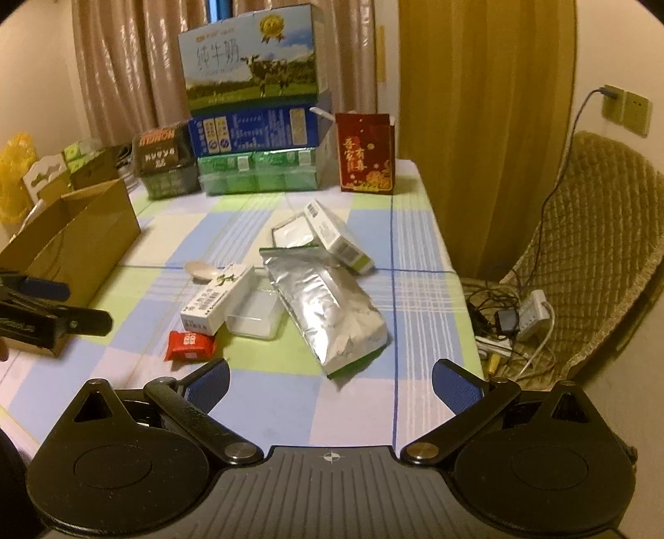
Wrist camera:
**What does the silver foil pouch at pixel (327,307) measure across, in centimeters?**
roughly 7.9 centimeters

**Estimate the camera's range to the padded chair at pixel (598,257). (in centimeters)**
roughly 48.9 centimeters

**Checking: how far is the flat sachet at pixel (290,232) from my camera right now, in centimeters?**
roughly 44.5 centimeters

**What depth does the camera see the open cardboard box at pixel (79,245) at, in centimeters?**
roughly 37.3 centimeters

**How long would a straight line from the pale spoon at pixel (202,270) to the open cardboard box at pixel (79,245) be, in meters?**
roughly 0.225 meters

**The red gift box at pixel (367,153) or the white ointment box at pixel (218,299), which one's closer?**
the white ointment box

